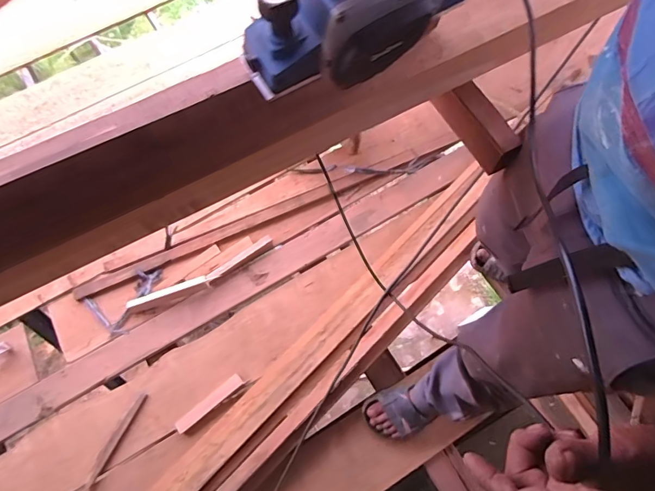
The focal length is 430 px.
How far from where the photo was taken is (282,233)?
49.42 inches

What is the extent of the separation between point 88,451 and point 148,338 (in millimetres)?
295

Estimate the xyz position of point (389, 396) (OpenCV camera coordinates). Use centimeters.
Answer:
(15.2, 37.2, 106.2)

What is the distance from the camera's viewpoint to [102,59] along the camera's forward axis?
56.46 inches

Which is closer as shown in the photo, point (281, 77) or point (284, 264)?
point (281, 77)

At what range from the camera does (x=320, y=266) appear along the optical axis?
1222mm

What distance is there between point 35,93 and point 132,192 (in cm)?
122.4

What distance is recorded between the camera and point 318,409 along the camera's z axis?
1.022 m

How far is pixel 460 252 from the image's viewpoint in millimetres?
1127

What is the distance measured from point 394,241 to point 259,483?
0.684m

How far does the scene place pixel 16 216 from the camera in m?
0.468

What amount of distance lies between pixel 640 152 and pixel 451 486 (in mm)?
1025

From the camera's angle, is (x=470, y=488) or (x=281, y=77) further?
(x=470, y=488)

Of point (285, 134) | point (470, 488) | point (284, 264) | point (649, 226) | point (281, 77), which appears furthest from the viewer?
point (284, 264)

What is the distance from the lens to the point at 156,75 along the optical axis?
1.457m

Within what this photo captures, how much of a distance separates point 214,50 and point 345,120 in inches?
44.71

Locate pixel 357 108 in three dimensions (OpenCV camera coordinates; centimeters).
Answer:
(4.0, -17.9, 56.4)

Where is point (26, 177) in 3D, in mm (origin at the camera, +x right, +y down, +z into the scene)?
(-319, -72, 459)

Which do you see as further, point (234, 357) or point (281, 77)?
point (234, 357)

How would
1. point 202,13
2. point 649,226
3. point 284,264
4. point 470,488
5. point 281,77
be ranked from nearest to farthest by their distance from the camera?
point 649,226 < point 281,77 < point 470,488 < point 284,264 < point 202,13

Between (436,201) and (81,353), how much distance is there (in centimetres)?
104.9

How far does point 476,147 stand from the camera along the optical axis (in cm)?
63.9

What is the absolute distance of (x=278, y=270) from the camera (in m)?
1.219
